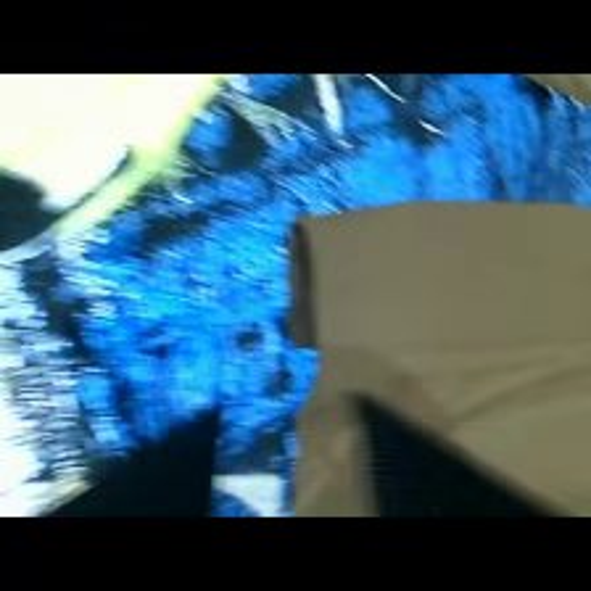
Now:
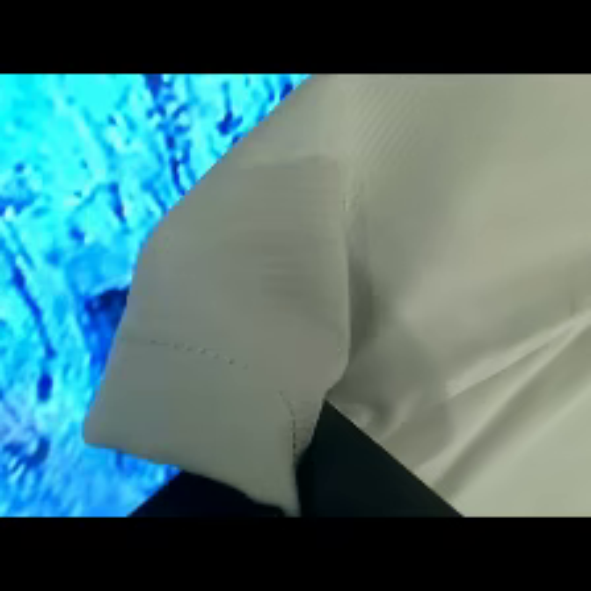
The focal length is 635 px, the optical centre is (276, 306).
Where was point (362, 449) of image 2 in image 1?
on the gripper
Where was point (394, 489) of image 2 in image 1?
on the gripper
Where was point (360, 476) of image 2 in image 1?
on the gripper
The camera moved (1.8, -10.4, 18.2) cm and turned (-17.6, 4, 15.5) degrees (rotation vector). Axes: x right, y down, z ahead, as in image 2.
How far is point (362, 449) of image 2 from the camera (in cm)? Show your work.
In image 1: it moves with the camera, so can't triangulate
Depth by eye ≈ 12.4 cm
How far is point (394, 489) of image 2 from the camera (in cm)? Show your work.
In image 1: it moves with the camera, so can't triangulate
Depth by eye ≈ 10.9 cm
